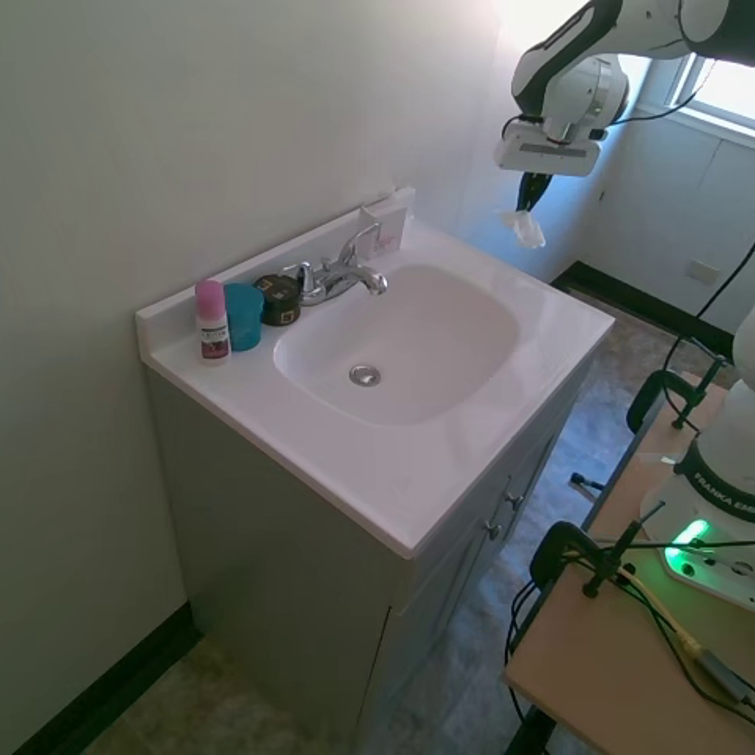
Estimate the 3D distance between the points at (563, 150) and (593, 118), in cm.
16.3
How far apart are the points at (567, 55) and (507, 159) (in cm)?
27.1
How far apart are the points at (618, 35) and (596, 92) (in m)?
0.160
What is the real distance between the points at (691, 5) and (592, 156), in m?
0.447
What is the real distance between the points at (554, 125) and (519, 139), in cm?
6.0
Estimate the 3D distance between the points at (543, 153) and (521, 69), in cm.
20.5
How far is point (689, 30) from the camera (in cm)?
70.5
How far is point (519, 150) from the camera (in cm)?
108.7
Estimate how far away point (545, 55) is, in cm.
87.3
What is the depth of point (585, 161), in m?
1.135
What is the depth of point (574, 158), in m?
1.124
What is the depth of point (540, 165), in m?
1.118
